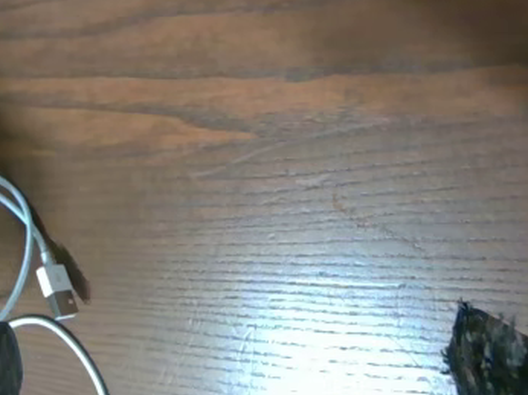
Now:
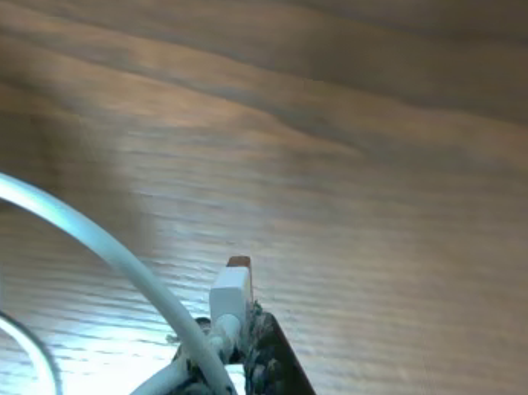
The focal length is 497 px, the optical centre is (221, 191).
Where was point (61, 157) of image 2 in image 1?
[43, 186]
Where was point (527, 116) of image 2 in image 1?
[412, 62]
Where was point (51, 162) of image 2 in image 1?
[38, 191]
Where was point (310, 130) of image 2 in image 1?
[210, 124]
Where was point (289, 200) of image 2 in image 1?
[206, 190]
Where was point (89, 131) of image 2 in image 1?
[55, 162]
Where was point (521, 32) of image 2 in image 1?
out of view
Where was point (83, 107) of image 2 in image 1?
[48, 144]
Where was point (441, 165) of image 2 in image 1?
[334, 131]
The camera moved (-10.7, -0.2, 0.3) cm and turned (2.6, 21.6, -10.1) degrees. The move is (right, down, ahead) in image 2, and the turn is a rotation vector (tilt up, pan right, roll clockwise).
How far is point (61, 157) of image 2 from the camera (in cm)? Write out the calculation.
Match in image 1: (43, 186)
Lens distortion: small
Corrected for the turn = (43, 186) rotated by (-2.6, -21.6, 10.1) degrees = (-211, 152)
Disparity in x = -211 - 61 = -272 px
Pixels from centre = -211 - 221 = -432 px
Depth = (focal length * move right - pixels from centre * move ahead) / disparity = (497 * (-10.7) - (-432) * 0.3) / (-272) = (-5317.9 - (-129.6)) / (-272) = -5188.3 / (-272) = 19.1 cm
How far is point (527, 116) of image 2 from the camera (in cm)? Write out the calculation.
Match in image 1: (412, 62)
Lens distortion: small
Corrected for the turn = (412, 62) rotated by (-2.6, -21.6, 10.1) degrees = (232, 111)
Disparity in x = 232 - 527 = -295 px
Pixels from centre = 232 - 221 = 11 px
Depth = (focal length * move right - pixels from centre * move ahead) / disparity = (497 * (-10.7) - 11 * 0.3) / (-295) = (-5317.9 - 3.3) / (-295) = -5321.2 / (-295) = 18.0 cm
